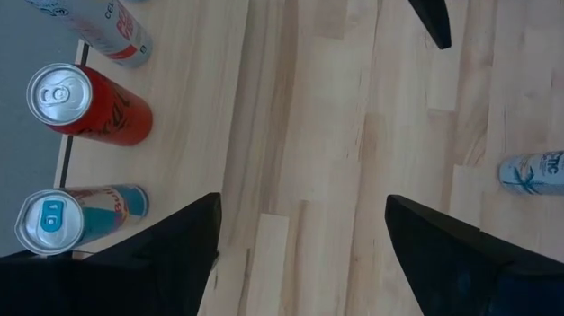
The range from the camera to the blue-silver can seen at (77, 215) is 23.4 cm.
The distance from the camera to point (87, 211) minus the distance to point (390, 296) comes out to -16.9 cm.
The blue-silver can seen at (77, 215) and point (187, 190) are 14.2 cm apart.
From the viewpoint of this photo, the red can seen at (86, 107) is 25.0 cm away.
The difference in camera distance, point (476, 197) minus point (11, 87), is -80.7 cm.
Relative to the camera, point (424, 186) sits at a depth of 42.2 cm.
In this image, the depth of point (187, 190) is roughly 36.8 cm.
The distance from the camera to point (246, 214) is 41.3 cm.
